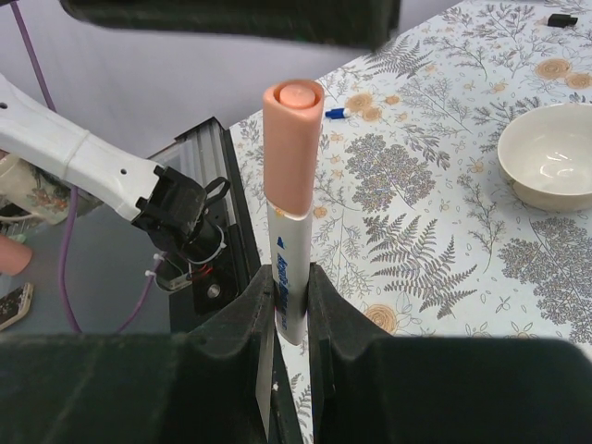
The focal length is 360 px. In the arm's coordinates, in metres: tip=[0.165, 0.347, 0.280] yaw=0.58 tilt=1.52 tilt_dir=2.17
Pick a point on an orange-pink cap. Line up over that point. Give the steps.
Orange-pink cap: pixel (293, 138)
Where the gripper would land: (399, 399)
Offset right in the picture ~ 0.031 m, after correcting for the viewing angle (in raw pixels, the point is left of the landing spot)
Offset up in the picture ~ -0.016 m, after correcting for the viewing angle (in raw pixels, the point is above the landing spot)
Picture right, in the arm's axes = (cos(yaw), sin(yaw)) = (cos(0.58), sin(0.58)) = (0.836, 0.548)
Picture up, in the arm's axes = (-sin(yaw), cos(yaw)) = (-0.548, 0.836)
Move = offset right * picture right + offset up * picture up = 0.031 * (0.836, 0.548) + (-0.016) * (-0.548, 0.836) = (0.035, 0.004) m
Target = tip + move = (0.165, 0.347) + (0.035, 0.004) = (0.200, 0.351) m
Distance to move = sqrt(0.035**2 + 0.004**2) = 0.035 m
Lined up before moving (within 0.02 m)? 0.035 >= 0.02, so no
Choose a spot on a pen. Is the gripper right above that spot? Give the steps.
Pen: pixel (288, 242)
Where the gripper would land: (399, 399)
Offset right in the picture ~ 0.016 m, after correcting for the viewing angle (in raw pixels, the point is left of the landing spot)
Offset up in the picture ~ -0.017 m, after correcting for the viewing angle (in raw pixels, the point is above the landing spot)
Picture right, in the arm's axes = (cos(yaw), sin(yaw)) = (cos(0.58), sin(0.58)) = (0.836, 0.548)
Picture up, in the arm's axes = (-sin(yaw), cos(yaw)) = (-0.548, 0.836)
Move = offset right * picture right + offset up * picture up = 0.016 * (0.836, 0.548) + (-0.017) * (-0.548, 0.836) = (0.023, -0.005) m
Target = tip + move = (0.165, 0.347) + (0.023, -0.005) = (0.188, 0.342) m
Distance to move = sqrt(0.023**2 + (-0.005)**2) = 0.024 m
Lined up (within 0.02 m)? 0.024 >= 0.02, so no
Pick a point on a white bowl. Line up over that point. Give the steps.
White bowl: pixel (549, 166)
Where the gripper would land: (399, 399)
Offset right in the picture ~ 0.201 m
Offset up in the picture ~ 0.214 m
Picture right, in the arm's axes = (cos(yaw), sin(yaw)) = (cos(0.58), sin(0.58)) = (0.836, 0.548)
Picture up, in the arm's axes = (-sin(yaw), cos(yaw)) = (-0.548, 0.836)
Move = offset right * picture right + offset up * picture up = 0.201 * (0.836, 0.548) + 0.214 * (-0.548, 0.836) = (0.051, 0.289) m
Target = tip + move = (0.165, 0.347) + (0.051, 0.289) = (0.216, 0.636) m
Distance to move = sqrt(0.051**2 + 0.289**2) = 0.293 m
Lined up before moving (within 0.02 m)? 0.293 >= 0.02, so no
